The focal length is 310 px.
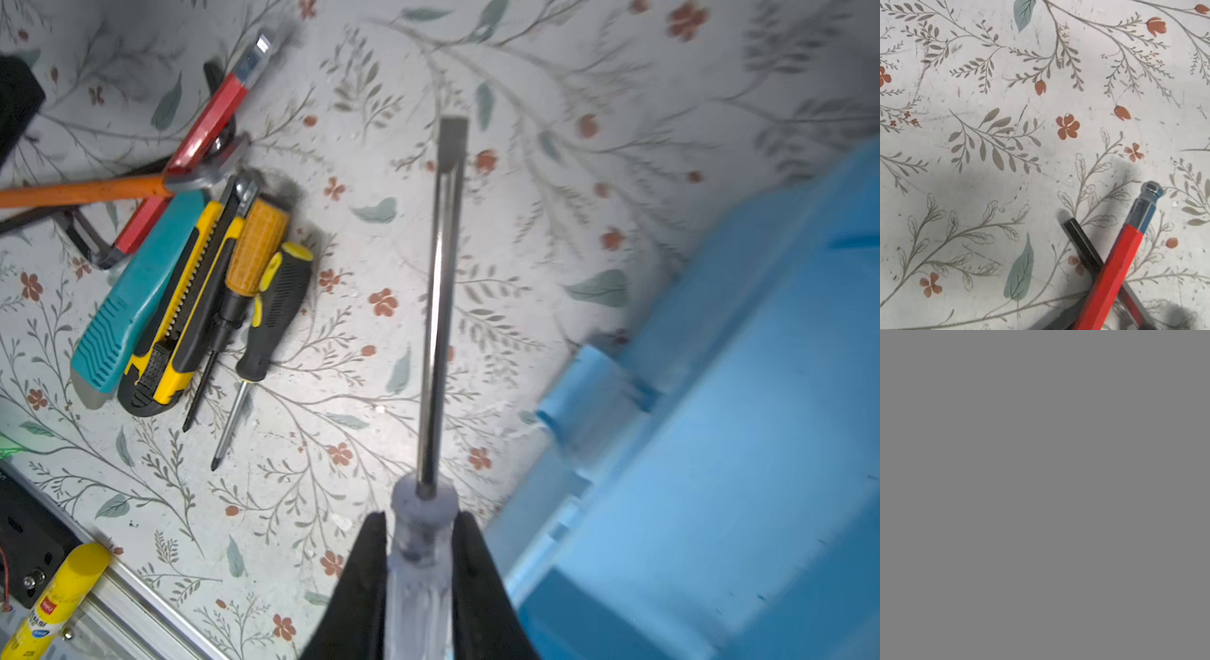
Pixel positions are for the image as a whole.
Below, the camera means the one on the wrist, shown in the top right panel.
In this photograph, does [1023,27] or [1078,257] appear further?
[1023,27]

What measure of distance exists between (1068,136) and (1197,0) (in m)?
0.153

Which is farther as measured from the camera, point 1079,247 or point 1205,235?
point 1205,235

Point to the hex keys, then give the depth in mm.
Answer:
(1102, 287), 172 mm

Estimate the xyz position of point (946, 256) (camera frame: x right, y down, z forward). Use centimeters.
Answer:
(-5.7, 4.9, 17.1)

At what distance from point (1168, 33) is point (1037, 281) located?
19.2 cm

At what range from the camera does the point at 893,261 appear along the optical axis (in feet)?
0.533

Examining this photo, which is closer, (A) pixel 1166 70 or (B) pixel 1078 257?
(B) pixel 1078 257

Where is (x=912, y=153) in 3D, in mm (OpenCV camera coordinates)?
(-82, -7, 181)

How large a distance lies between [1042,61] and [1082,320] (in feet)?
0.505

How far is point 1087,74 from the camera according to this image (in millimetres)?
228

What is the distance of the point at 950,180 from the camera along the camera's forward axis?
7.21 inches

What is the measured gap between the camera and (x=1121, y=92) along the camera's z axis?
230 mm

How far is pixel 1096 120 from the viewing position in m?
0.219

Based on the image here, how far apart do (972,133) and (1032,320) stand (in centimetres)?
10.9

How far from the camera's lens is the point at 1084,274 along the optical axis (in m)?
0.190

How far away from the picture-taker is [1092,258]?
0.189 metres

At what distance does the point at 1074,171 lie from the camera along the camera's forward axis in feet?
0.674
